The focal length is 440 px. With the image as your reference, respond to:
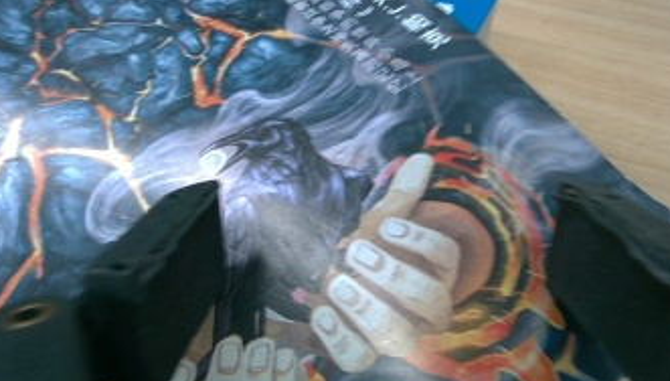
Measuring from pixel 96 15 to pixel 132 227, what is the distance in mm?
112

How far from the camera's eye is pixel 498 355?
93 mm

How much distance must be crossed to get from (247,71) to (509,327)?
10.2 cm

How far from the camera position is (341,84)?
0.431ft

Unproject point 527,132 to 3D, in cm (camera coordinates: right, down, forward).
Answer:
(5.2, -1.6, 11.7)

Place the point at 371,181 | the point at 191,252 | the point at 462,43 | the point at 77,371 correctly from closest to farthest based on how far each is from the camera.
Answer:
the point at 77,371
the point at 191,252
the point at 371,181
the point at 462,43

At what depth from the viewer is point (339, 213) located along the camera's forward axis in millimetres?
110

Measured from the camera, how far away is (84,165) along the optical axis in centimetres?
12.4

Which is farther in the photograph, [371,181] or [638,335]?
[371,181]

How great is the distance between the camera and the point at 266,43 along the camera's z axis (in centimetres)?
14.2

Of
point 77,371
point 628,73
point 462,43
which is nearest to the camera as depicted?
point 77,371

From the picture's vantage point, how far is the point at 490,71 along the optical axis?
0.129 meters

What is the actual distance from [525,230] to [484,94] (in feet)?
0.141

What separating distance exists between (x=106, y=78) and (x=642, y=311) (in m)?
0.149

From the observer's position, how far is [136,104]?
134 mm

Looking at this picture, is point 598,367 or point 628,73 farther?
point 628,73

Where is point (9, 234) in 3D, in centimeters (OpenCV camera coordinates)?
(-7.2, 1.0, 9.9)

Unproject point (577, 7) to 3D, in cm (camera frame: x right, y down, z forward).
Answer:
(11.5, -8.7, 20.1)

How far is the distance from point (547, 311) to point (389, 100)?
7.1 centimetres

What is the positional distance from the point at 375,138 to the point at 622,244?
0.226 ft

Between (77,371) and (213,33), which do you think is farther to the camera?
(213,33)

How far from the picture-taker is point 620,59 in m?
0.179

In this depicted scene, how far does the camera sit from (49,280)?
9.4cm
